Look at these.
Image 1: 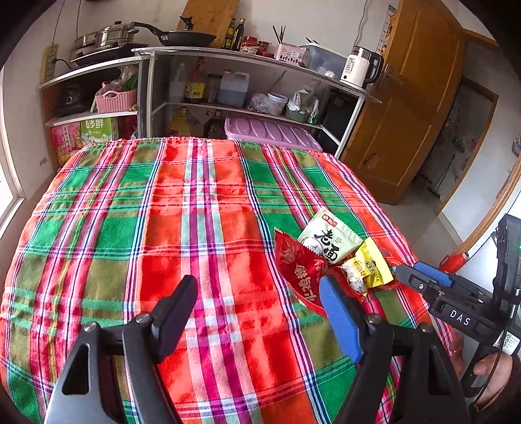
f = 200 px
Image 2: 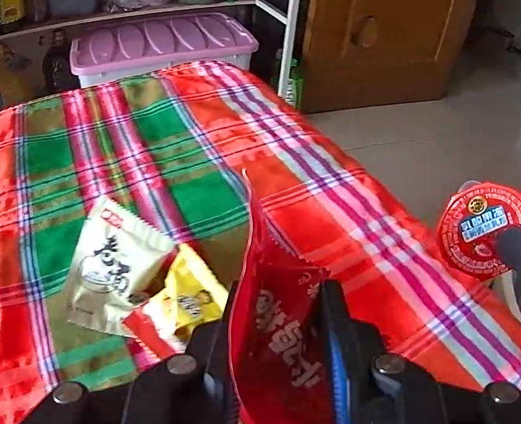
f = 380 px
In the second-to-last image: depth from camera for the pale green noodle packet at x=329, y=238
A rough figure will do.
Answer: 0.20 m
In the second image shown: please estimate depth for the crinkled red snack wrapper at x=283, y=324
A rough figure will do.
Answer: 0.11 m
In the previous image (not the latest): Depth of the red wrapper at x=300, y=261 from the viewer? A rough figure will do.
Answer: 0.18 m
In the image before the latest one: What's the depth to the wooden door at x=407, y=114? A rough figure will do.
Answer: 0.89 m
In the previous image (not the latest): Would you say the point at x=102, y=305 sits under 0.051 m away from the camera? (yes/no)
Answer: no
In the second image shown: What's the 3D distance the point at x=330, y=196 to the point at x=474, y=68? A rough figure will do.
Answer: 2.40 m
